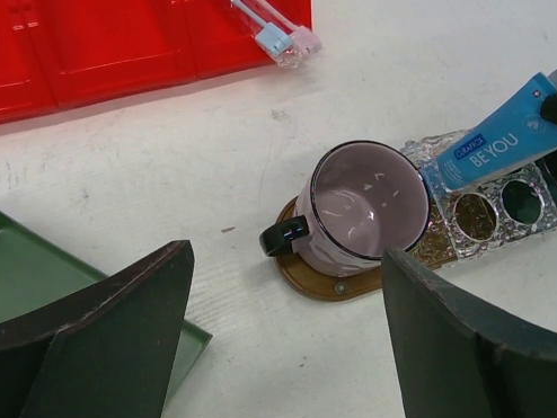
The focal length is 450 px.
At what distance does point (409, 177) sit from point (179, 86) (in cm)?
24.3

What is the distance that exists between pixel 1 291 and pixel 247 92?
0.274 m

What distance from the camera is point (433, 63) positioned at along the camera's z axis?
50.2 centimetres

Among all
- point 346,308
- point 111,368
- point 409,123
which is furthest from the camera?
point 409,123

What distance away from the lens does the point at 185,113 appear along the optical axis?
428 millimetres

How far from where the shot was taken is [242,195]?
16.17 inches

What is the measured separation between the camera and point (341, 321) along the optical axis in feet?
1.276

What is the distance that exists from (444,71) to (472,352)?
0.497m

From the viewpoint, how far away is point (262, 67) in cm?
45.9

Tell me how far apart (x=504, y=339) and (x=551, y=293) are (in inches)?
17.29

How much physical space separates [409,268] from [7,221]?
343 mm

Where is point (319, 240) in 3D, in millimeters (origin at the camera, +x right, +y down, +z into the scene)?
(28, 22, 303)

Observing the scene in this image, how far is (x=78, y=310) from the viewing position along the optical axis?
0.090 m

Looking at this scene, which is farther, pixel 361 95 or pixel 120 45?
pixel 361 95

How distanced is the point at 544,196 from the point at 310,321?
216 mm

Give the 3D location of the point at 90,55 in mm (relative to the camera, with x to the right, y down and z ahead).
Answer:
(-178, -145, 424)

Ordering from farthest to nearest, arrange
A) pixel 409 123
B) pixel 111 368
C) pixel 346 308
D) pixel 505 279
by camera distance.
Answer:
1. pixel 409 123
2. pixel 505 279
3. pixel 346 308
4. pixel 111 368

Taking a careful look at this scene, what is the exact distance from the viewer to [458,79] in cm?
50.1

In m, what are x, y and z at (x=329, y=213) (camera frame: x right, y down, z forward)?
(0.045, 0.004, 0.385)

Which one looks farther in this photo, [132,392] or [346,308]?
[346,308]

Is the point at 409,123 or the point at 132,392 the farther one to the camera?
the point at 409,123

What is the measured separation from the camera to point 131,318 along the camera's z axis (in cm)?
10.1

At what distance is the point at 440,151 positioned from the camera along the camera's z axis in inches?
13.08
